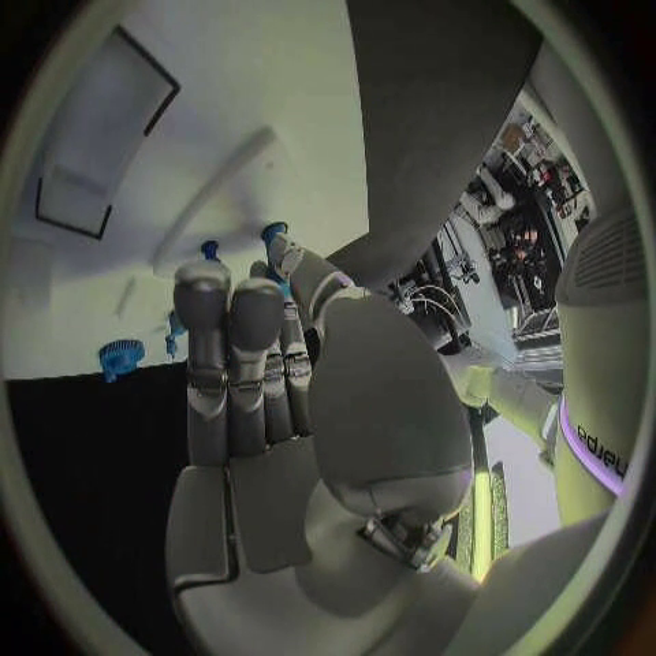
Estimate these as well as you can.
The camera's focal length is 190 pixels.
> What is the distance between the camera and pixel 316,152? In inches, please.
3.8 in
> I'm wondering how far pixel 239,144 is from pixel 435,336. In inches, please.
56.9 in
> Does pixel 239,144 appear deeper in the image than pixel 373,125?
no
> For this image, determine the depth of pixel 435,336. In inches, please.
48.2 in
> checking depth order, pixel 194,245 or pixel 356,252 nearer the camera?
pixel 194,245
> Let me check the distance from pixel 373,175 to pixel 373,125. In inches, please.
1.8 in
